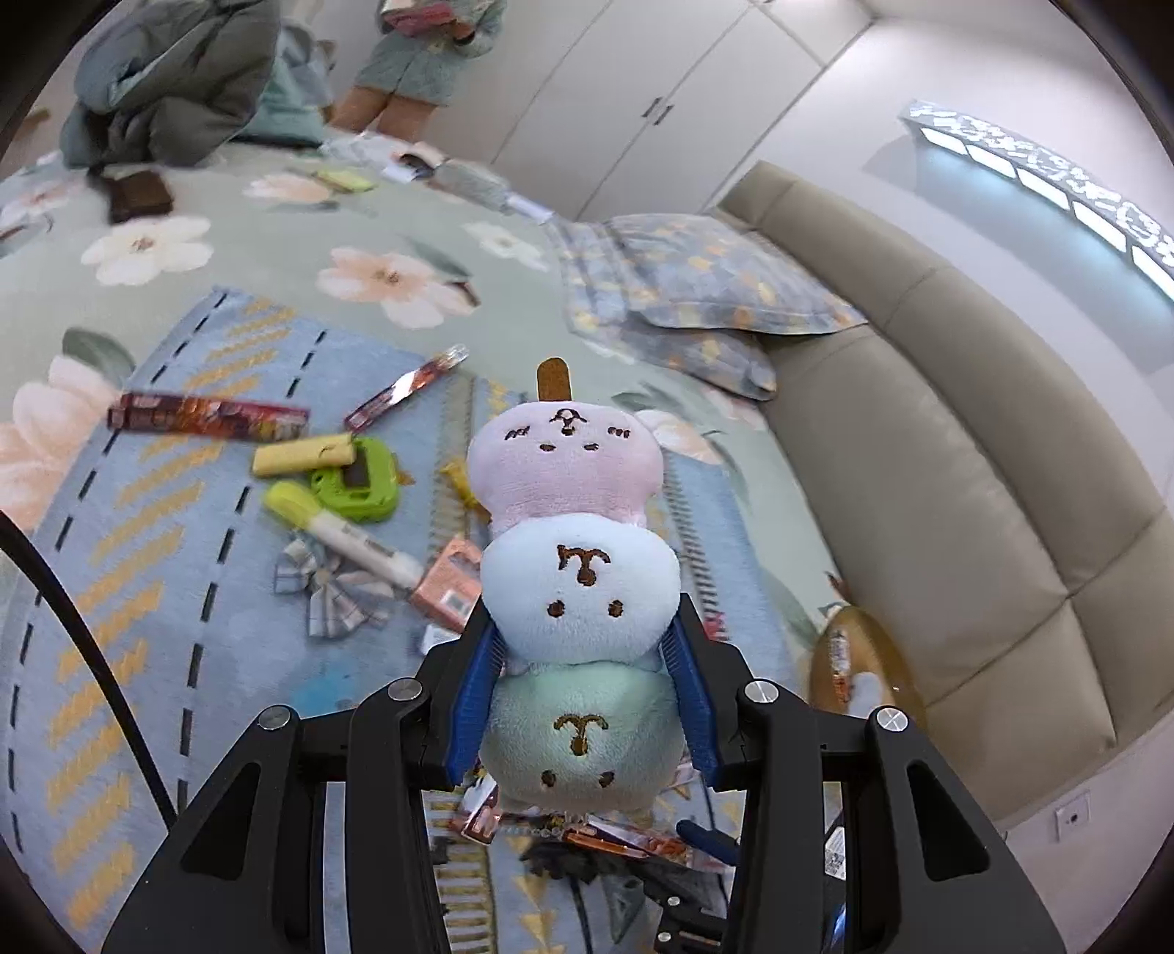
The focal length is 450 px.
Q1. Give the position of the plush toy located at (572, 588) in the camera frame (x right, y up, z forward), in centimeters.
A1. (-0.2, -2.2, 9.8)

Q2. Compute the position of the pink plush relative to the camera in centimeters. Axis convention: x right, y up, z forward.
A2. (-1.0, 0.8, 12.0)

